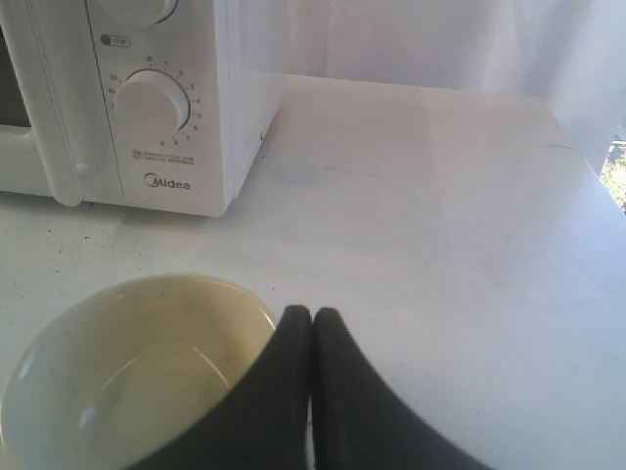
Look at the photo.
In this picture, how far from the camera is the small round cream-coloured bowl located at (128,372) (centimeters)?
27.5

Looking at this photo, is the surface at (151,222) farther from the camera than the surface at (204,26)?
Yes.

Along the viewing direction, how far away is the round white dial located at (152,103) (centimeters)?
32.5

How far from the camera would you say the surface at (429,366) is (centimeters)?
30.8

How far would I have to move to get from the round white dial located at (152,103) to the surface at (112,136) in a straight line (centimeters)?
5.1

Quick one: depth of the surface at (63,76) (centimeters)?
31.9

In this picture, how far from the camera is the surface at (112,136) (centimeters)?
35.3

